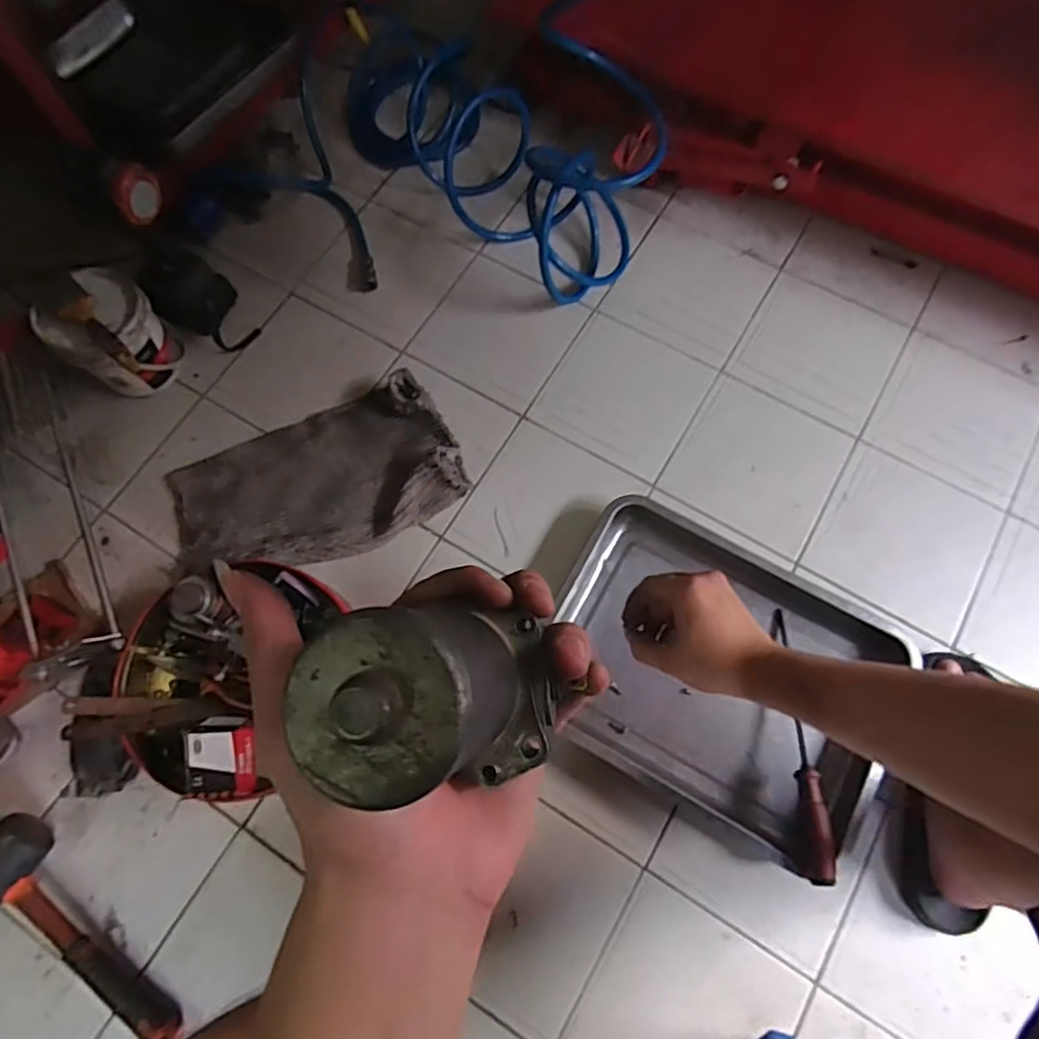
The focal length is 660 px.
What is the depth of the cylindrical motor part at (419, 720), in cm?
19.3
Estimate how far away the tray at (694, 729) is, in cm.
74.5
